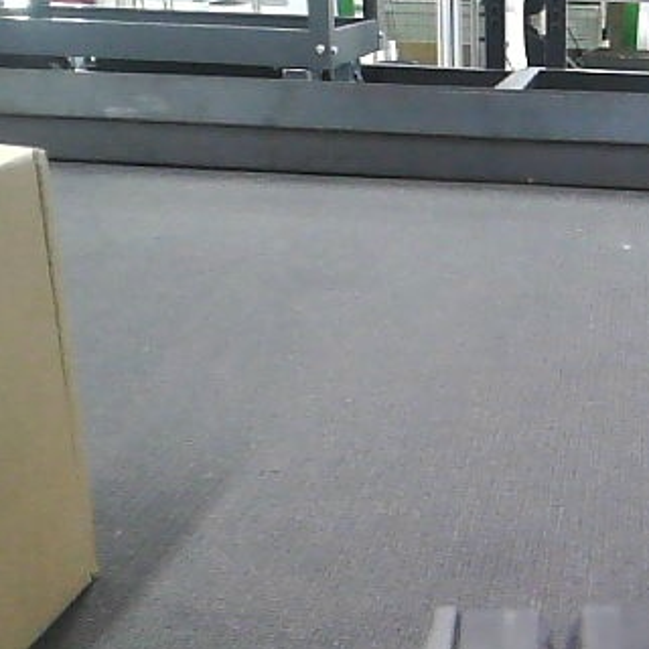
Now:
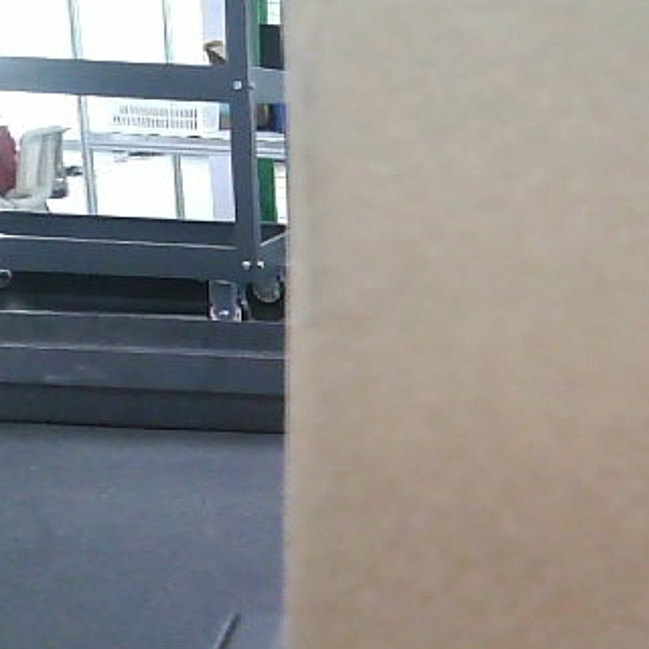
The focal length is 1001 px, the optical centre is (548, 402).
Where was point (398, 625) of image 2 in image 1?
out of view
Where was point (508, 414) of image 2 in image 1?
out of view
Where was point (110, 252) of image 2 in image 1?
[181, 33]
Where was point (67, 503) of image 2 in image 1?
[130, 221]
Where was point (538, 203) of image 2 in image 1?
out of view
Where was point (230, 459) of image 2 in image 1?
[300, 194]
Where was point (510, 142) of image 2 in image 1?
out of view
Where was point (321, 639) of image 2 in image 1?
out of view
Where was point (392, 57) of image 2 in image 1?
out of view
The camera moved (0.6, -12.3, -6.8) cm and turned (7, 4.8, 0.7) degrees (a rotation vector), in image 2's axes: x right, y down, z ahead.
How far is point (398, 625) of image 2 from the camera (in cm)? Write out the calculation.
Match in image 1: out of view, so can't triangulate
Depth by eye ≈ 8.7 cm
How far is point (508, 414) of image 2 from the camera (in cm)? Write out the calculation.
Match in image 1: out of view, so can't triangulate
Depth by eye ≈ 8.6 cm
